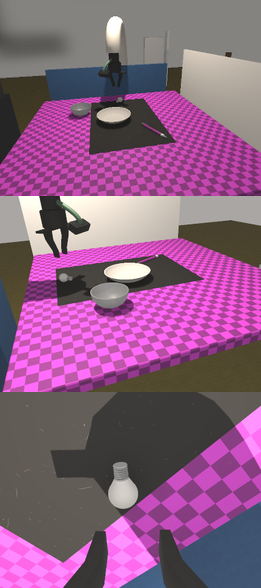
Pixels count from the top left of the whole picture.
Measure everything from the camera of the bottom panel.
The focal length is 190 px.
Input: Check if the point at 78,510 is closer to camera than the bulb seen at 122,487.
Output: nope
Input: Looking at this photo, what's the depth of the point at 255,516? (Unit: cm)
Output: Close to 40.6 cm.
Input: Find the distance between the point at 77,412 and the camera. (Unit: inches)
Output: 6.6 in from the camera.
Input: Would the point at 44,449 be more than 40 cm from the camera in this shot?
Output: nope
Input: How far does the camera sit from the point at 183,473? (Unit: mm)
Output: I'd say 198 mm.
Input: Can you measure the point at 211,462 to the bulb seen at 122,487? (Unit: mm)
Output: Roughly 93 mm.
